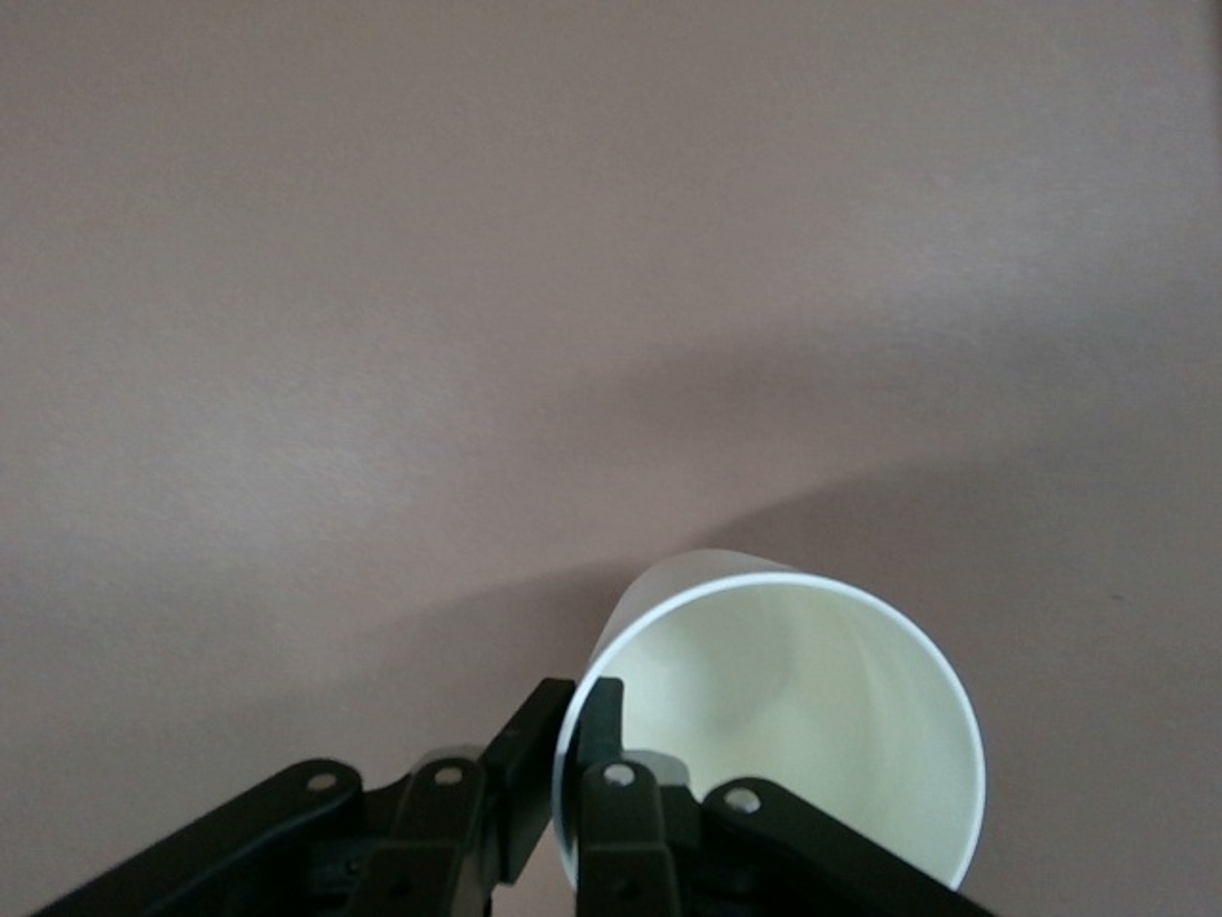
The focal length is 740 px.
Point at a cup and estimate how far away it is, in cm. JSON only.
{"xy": [766, 669], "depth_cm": 21.3}
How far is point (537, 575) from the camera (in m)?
0.251
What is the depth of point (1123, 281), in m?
0.251
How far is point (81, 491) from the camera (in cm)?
24.5
